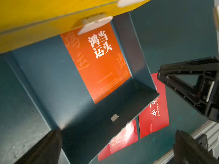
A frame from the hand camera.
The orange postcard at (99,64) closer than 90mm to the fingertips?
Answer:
no
